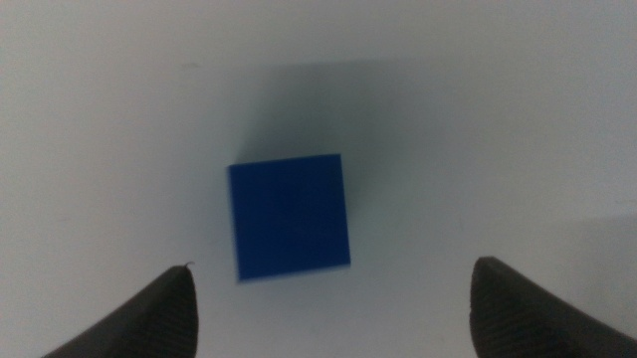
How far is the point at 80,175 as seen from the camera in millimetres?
240

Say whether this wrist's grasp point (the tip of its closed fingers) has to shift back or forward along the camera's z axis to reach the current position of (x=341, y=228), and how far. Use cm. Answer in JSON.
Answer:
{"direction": "forward", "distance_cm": 9.2}

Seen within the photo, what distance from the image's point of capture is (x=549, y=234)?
0.904 feet

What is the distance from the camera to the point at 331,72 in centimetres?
25.7

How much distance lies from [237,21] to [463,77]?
134 mm

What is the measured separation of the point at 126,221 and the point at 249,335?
9.2 cm

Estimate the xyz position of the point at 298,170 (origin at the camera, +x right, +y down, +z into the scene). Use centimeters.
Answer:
(-1.2, -0.5, 20.5)

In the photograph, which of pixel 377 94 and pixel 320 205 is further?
pixel 377 94

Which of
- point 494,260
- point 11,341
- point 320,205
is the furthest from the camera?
point 11,341

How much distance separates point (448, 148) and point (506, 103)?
0.045 m

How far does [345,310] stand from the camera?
0.854ft

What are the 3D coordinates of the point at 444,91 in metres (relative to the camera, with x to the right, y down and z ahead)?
(0.071, -0.053, 0.266)

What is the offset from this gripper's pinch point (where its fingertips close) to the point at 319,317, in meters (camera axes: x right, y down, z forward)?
(-0.006, 0.050, 0.140)

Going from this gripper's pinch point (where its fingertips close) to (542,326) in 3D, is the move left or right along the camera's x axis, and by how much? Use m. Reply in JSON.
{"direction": "right", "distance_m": 0.037}

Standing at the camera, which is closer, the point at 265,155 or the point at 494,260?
the point at 494,260

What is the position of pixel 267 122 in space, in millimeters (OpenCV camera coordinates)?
(-32, -33, 252)

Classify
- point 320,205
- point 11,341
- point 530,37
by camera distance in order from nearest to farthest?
point 320,205 → point 11,341 → point 530,37

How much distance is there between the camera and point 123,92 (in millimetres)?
242

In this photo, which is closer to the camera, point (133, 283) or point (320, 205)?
point (320, 205)

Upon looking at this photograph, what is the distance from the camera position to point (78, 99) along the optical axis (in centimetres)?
24.0

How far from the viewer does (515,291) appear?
94mm

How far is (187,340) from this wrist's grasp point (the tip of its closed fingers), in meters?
0.039

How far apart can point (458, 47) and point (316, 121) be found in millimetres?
96

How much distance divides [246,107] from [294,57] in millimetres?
39

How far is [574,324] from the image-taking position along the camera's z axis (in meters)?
0.081

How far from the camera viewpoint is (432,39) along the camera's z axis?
0.869 feet

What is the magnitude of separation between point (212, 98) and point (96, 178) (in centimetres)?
7.5
